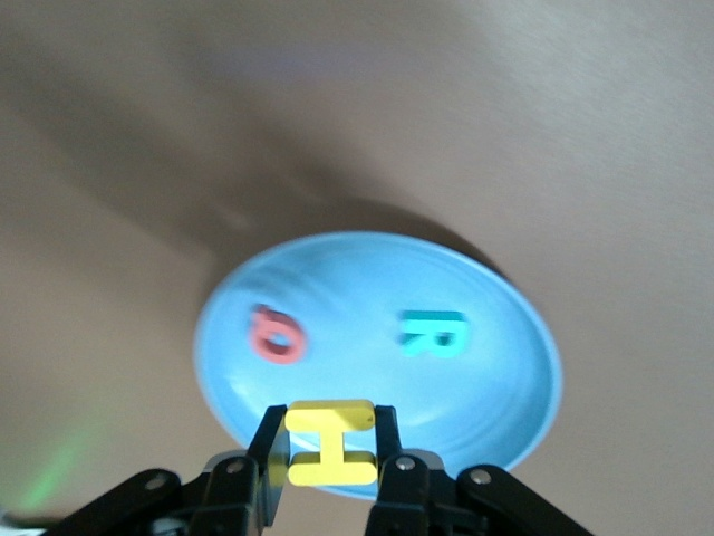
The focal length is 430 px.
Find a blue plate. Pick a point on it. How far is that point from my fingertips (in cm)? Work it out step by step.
Where the fingertips would meet: at (331, 427), depth ≈ 16.4 cm
Blue plate: at (385, 318), depth ≈ 23.4 cm
Forward = object depth - fingertip depth = 23.4 - 16.4 = 7.0 cm
Right of the fingertips ≈ 2.5 cm
Down from the fingertips ≈ -3.3 cm
Total distance = sqrt(forward^2 + right^2 + down^2) = sqrt(7.0^2 + 2.5^2 + (-3.3)^2) = 8.1 cm
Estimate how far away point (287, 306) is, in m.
0.238
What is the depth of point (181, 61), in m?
0.185
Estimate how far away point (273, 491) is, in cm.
12.9
